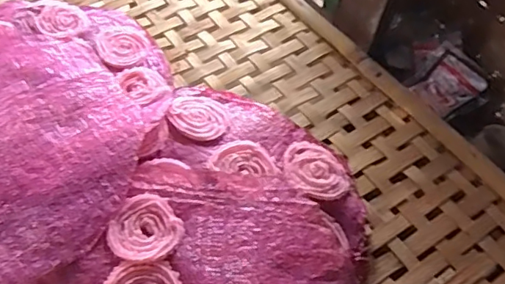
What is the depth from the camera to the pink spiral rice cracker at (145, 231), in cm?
55.9
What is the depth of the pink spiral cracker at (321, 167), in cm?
62.9
